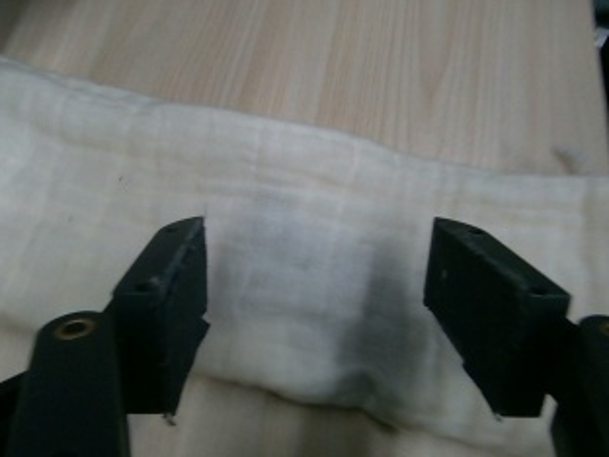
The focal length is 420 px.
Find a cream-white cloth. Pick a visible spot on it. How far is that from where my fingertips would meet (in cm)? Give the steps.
Where the fingertips would meet: pixel (319, 247), depth ~ 11.2 cm
Cream-white cloth: pixel (36, 166), depth ~ 13.3 cm
Ahead = object depth - fingertip depth = 13.3 - 11.2 = 2.1 cm
Right of the fingertips ~ -8.8 cm
Down from the fingertips ~ -2.4 cm
Straight-line distance = sqrt(ahead**2 + right**2 + down**2) = sqrt(2.1**2 + (-8.8)**2 + (-2.4)**2) = 9.4 cm
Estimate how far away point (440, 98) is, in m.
0.155
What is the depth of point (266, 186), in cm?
13.6
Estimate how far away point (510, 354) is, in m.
0.069
